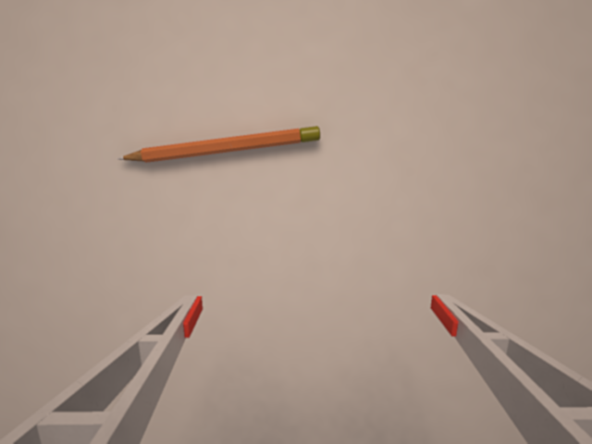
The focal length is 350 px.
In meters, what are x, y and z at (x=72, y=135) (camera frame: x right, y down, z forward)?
(-0.134, -0.052, 0.208)

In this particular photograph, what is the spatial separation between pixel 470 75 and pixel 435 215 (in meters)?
0.089

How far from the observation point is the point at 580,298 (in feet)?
0.856

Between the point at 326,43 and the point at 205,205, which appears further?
the point at 205,205

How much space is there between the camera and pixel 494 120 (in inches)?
8.65

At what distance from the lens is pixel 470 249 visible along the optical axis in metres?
0.244

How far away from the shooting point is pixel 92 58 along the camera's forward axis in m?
0.197

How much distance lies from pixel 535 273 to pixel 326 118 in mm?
190

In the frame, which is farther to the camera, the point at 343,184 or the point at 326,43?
the point at 343,184

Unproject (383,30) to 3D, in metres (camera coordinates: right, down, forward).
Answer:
(0.051, -0.112, 0.201)

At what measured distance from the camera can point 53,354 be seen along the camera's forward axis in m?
0.249

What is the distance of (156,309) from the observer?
243 mm

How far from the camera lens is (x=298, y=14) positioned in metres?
0.196

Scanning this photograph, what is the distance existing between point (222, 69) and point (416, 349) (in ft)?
0.785

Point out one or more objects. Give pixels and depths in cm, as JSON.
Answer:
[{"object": "pencil", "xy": [225, 144], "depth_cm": 20.6}]

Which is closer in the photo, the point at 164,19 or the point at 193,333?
the point at 164,19

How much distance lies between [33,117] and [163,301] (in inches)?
5.40

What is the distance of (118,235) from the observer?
227 millimetres
